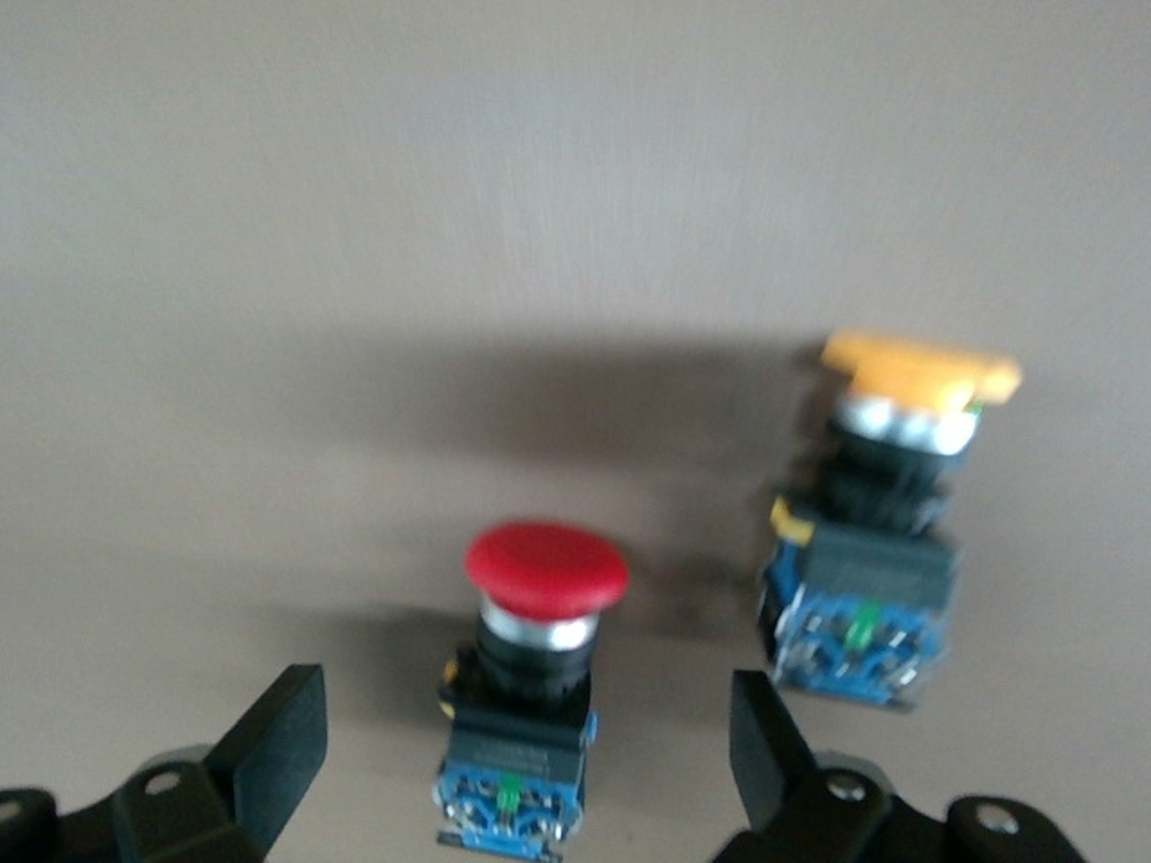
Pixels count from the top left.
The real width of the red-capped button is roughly 0.04 m.
